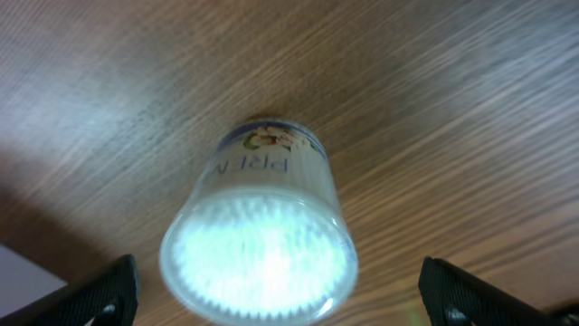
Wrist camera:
Which one is more distant from the lens: the spot at (265, 272) or the spot at (455, 242)? -> The spot at (455, 242) is further.
Give me the depth of the spot at (217, 235). Give it in mm. -> Depth: 110 mm.
Work out which of the spot at (88, 215) and the spot at (518, 100) is closer to the camera. -> That would be the spot at (518, 100).
Distance of the spot at (476, 131) relative to the spot at (217, 235), in mm? -> Somewhere around 161 mm.
distance from camera to the spot at (329, 135), in mm? -> It's 178 mm away.
What's the distance to the spot at (476, 131) from the camera position, in mm? -> That's 175 mm.
